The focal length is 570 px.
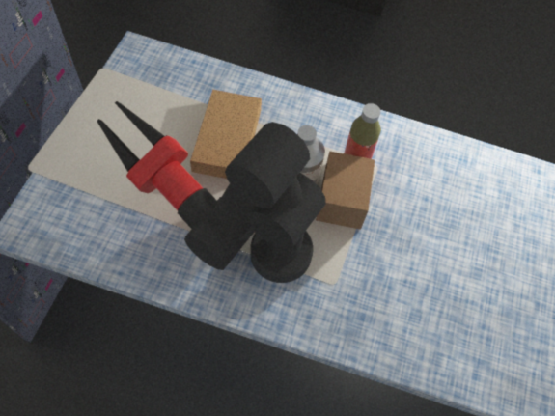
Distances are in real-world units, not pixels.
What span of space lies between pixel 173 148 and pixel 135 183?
0.082 m

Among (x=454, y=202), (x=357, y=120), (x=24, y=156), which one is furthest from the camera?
(x=24, y=156)

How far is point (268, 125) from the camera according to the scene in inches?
29.93

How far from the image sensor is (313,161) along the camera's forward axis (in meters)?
0.929

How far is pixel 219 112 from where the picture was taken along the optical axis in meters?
1.063

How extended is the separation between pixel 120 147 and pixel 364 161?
406mm

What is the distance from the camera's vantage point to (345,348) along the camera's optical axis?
902mm

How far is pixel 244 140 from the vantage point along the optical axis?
1.036 meters

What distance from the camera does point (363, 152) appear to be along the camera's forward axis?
0.997 metres

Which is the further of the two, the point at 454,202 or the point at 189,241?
the point at 454,202

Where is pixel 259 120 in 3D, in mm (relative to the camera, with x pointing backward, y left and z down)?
(-1107, 35, -169)

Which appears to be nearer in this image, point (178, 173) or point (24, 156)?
point (178, 173)

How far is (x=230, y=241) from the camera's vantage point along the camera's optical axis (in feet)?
2.857

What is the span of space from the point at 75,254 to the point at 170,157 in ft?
0.752

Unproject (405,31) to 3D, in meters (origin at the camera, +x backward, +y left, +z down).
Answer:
(-2.298, -0.519, -0.715)

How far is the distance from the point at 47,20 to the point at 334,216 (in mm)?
749

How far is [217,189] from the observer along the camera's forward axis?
3.369ft
